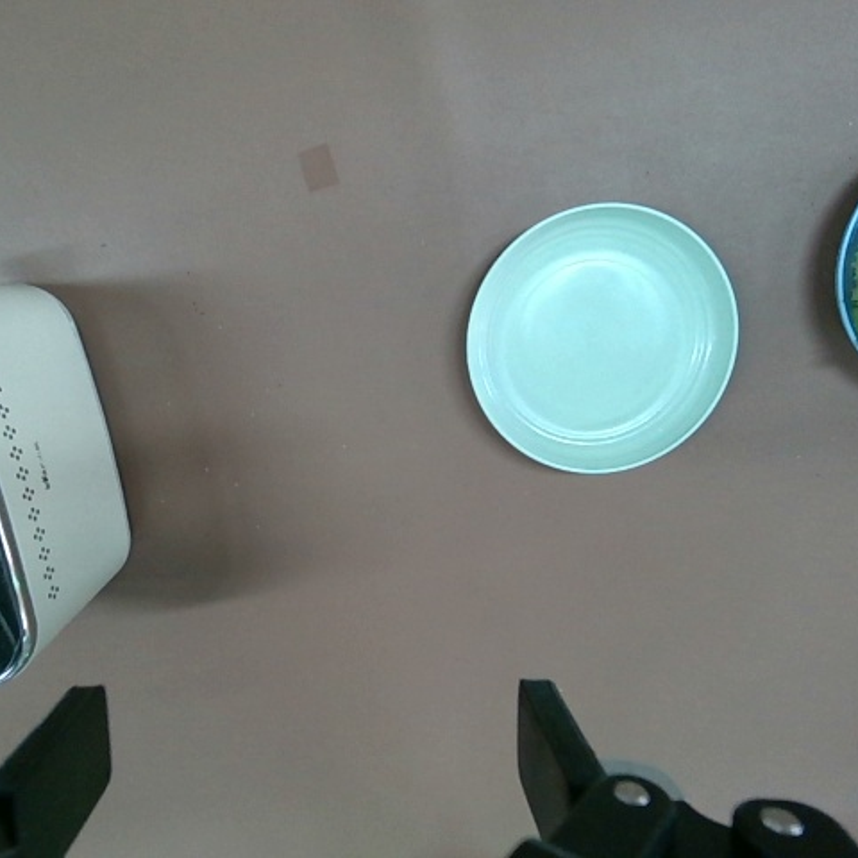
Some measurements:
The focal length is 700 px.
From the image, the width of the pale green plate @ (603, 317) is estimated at 200 mm.
